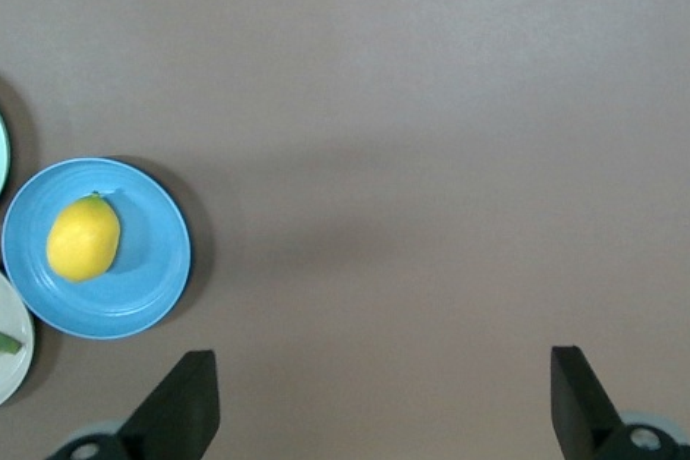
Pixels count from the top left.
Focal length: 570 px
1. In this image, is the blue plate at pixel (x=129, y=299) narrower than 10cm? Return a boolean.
false
